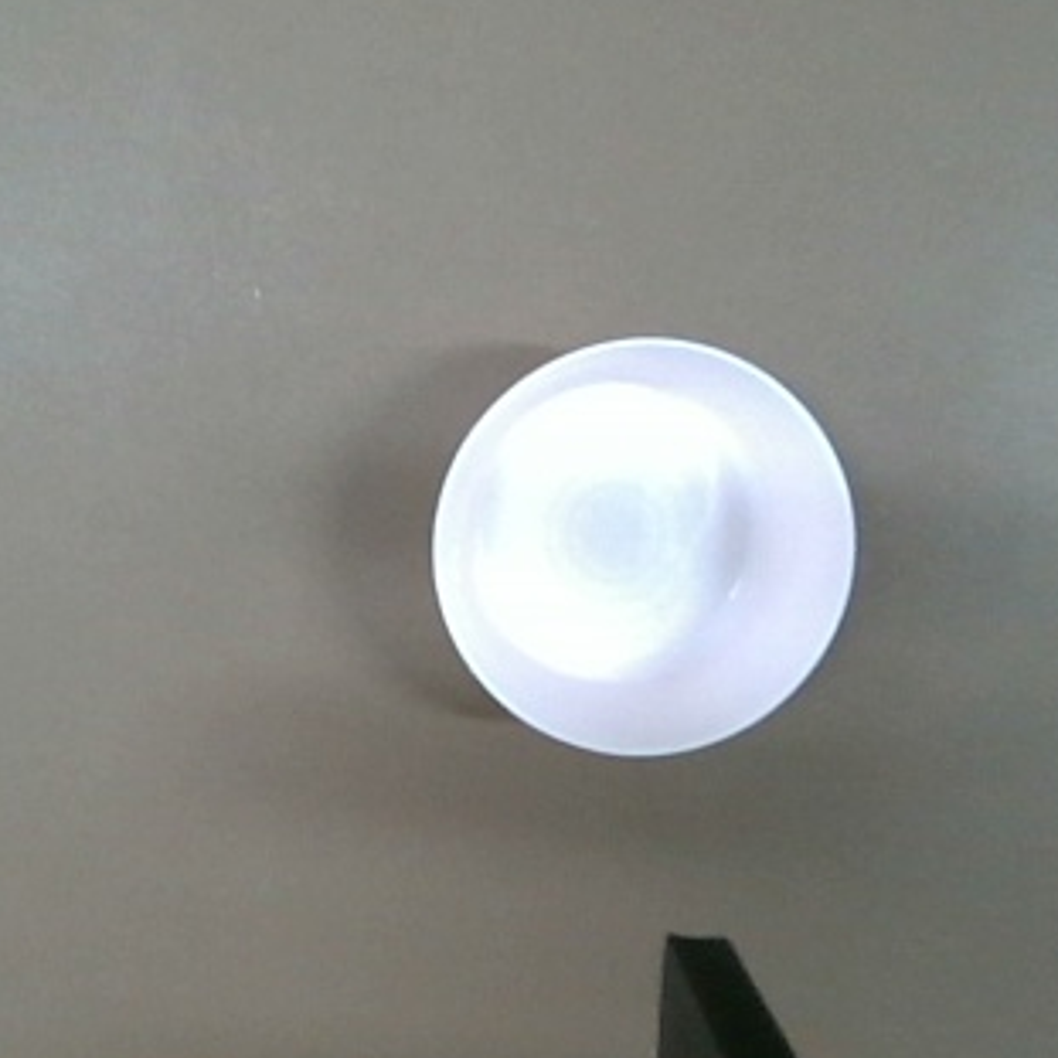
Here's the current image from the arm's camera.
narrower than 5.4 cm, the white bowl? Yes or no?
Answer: no
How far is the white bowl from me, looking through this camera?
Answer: 41.0 cm
